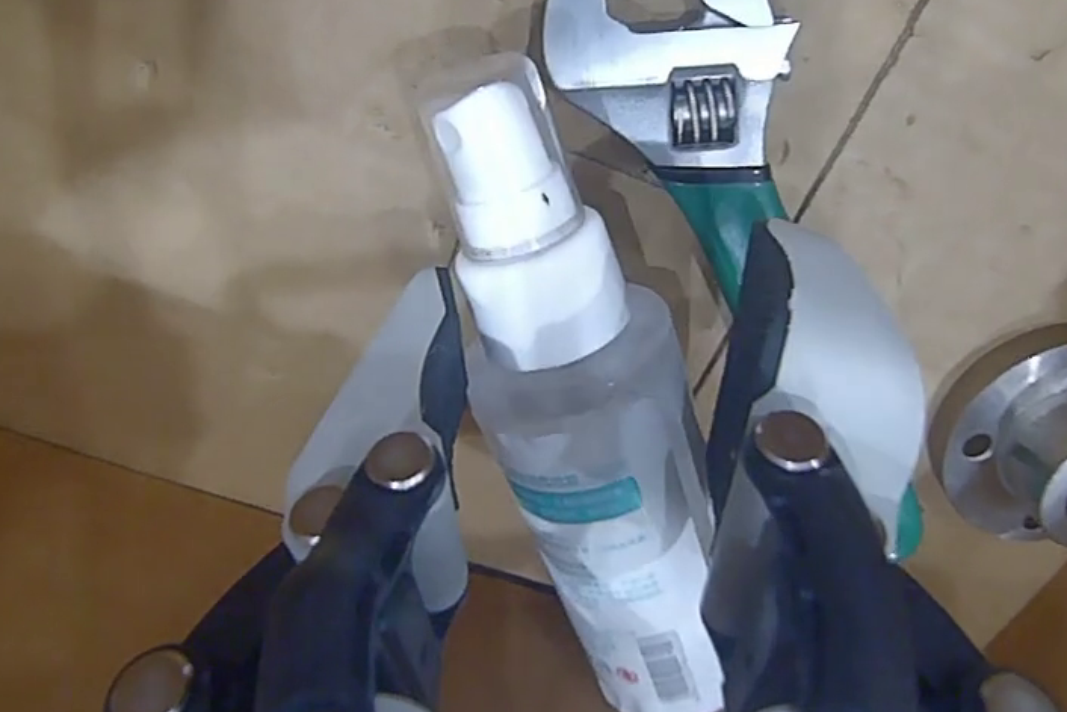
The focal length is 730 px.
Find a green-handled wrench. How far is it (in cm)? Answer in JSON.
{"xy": [685, 88], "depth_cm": 13.9}
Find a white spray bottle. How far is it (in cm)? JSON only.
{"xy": [578, 387], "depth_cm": 12.1}
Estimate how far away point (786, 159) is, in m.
0.154
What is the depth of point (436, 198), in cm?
15.7
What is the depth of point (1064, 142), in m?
0.154
